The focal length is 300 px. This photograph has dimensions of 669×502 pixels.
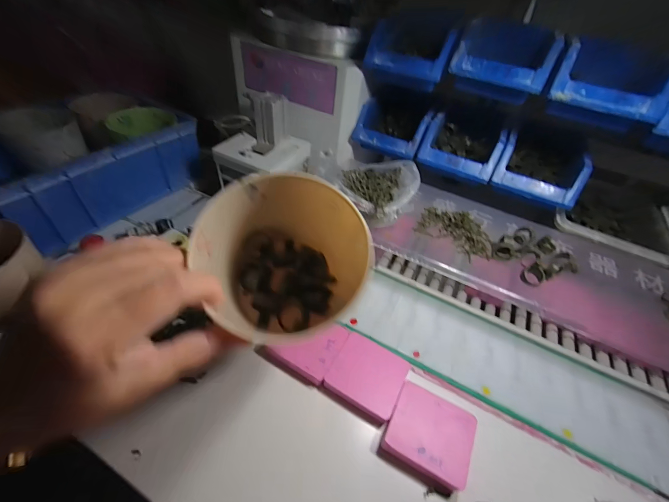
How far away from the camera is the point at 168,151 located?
0.55m

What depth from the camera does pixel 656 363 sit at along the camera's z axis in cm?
39.0

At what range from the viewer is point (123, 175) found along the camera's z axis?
506 mm

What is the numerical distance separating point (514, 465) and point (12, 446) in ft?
1.42

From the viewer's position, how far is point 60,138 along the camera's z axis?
51.8 cm

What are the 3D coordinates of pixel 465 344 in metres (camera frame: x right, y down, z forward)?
(0.187, 0.134, 0.425)

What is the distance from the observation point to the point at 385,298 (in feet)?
1.53

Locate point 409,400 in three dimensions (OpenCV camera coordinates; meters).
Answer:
(0.089, 0.177, 0.353)

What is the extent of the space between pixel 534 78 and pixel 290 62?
37.5 centimetres

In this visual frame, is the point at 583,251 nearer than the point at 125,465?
No

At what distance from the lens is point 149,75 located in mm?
895

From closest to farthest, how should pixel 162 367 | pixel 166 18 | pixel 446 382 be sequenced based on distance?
pixel 162 367 < pixel 446 382 < pixel 166 18

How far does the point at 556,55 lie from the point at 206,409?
2.037 feet

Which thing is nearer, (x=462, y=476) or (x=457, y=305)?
(x=462, y=476)

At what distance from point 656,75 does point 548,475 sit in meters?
0.50

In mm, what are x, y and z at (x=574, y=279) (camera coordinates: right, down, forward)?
(354, 43, 439)

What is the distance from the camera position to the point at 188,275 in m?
0.16

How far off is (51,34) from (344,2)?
36.99 inches

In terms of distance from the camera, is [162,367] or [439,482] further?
[439,482]

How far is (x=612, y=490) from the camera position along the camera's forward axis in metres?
0.33

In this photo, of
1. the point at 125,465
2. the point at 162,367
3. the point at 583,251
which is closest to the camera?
the point at 162,367

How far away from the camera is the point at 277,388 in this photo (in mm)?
367

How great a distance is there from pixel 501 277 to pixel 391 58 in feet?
1.29
